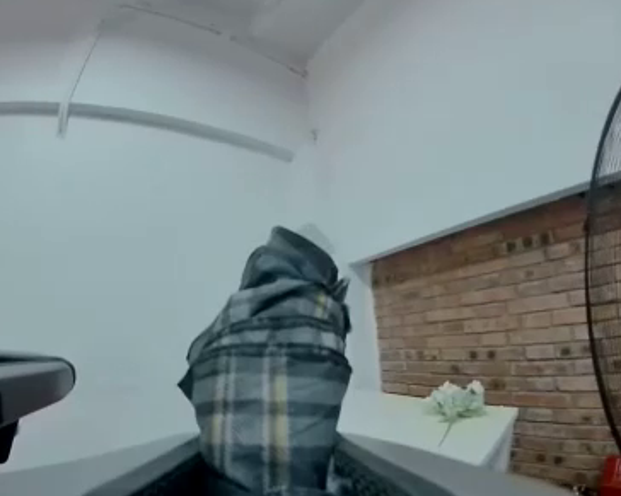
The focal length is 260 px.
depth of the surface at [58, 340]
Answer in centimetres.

61.3 centimetres from the camera.

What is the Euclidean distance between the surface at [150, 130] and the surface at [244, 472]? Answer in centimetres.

Roughly 149.3 centimetres in a straight line.

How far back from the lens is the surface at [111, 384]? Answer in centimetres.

Depth: 67.5 centimetres.

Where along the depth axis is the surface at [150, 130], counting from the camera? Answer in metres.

About 1.141 metres.

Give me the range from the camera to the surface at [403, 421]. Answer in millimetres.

691 millimetres.

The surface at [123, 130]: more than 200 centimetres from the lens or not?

No.

